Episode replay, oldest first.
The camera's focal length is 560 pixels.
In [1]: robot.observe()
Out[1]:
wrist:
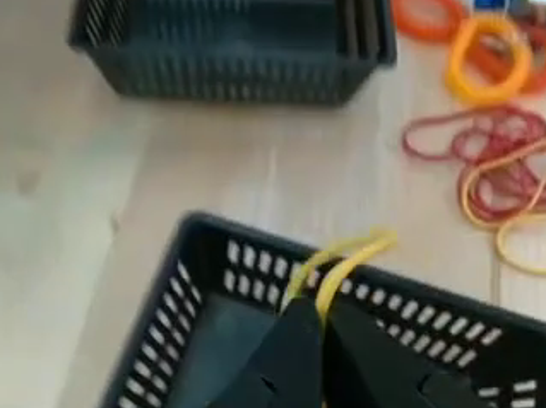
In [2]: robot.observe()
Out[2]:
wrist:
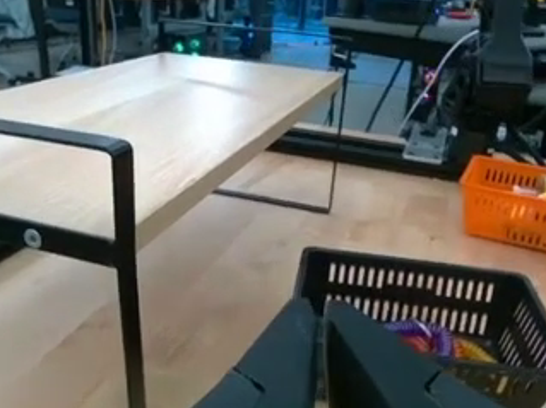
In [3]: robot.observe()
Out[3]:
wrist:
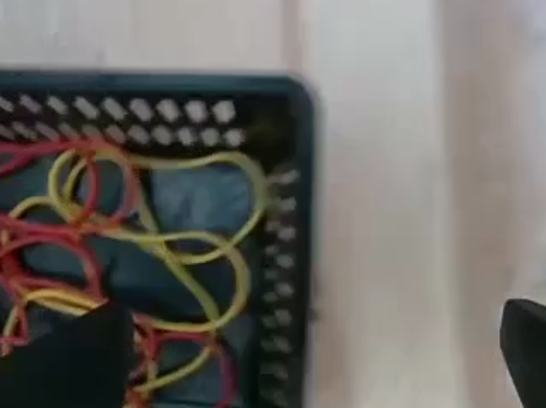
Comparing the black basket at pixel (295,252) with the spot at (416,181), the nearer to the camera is the black basket at pixel (295,252).
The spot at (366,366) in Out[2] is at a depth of 77mm.
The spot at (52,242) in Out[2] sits 202mm from the camera.
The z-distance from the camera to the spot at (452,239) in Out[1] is 285mm.
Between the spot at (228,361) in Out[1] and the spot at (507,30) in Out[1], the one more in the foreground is the spot at (228,361) in Out[1].
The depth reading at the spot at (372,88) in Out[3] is 190mm.
